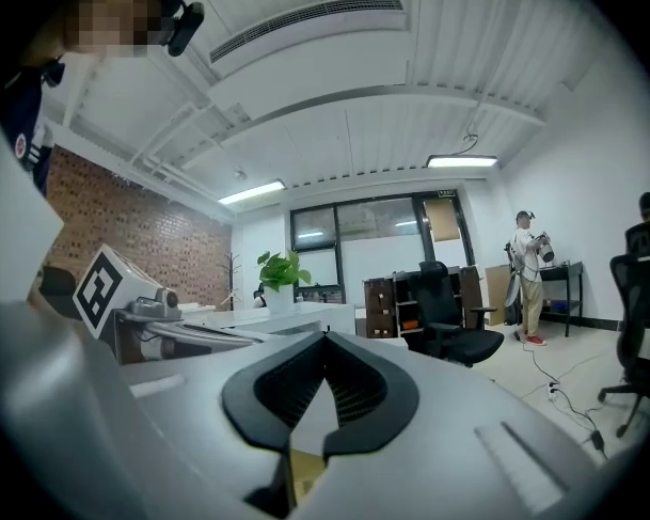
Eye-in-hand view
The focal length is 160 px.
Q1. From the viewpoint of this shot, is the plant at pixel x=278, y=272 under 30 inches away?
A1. yes

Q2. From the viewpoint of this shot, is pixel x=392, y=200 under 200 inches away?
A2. yes

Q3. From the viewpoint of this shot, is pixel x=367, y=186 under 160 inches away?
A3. yes

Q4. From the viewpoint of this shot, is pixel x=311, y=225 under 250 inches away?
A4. yes

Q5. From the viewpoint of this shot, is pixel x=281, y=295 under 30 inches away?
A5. yes

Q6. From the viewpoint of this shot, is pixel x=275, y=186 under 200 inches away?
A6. yes

